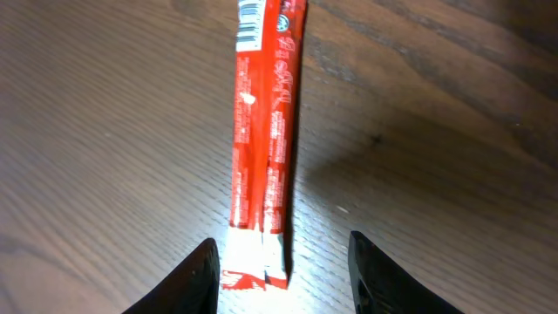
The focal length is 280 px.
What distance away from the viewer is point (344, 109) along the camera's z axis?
12.8cm

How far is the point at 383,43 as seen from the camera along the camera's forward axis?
0.121 metres

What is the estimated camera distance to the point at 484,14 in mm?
109

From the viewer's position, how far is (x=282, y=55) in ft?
0.413

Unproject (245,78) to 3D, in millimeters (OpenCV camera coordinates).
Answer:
(-14, -36, 131)

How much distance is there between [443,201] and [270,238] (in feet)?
0.251

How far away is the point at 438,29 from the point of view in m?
0.114

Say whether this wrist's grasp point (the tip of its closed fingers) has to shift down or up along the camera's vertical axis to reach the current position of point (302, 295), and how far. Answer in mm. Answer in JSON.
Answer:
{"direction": "down", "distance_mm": 35}

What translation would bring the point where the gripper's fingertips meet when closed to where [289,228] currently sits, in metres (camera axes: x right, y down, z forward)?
(0.006, 0.001, 0.046)

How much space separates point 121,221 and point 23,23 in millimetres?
150

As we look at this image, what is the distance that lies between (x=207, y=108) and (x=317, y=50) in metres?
0.064

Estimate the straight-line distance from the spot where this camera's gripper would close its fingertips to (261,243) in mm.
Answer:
40

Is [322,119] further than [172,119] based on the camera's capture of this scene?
No

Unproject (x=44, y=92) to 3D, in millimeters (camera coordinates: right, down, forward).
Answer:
(-155, -43, 187)

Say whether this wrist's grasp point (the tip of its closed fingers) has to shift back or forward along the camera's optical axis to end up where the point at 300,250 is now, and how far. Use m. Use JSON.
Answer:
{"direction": "forward", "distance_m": 0.044}

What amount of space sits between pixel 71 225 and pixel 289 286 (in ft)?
0.502

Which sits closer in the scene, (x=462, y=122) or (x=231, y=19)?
(x=462, y=122)

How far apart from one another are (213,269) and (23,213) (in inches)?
7.95

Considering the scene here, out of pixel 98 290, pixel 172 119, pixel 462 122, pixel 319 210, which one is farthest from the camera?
pixel 98 290

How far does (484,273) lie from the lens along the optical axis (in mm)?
115

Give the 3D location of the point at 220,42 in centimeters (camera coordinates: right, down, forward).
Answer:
(-2.9, -5.8, 14.5)

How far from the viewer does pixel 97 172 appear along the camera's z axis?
178mm

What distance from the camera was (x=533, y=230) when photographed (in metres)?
0.109

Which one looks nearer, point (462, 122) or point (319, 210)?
point (462, 122)

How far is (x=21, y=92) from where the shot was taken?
0.194m

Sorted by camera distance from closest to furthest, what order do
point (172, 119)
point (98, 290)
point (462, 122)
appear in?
point (462, 122) → point (172, 119) → point (98, 290)

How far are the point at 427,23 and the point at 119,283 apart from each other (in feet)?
0.722
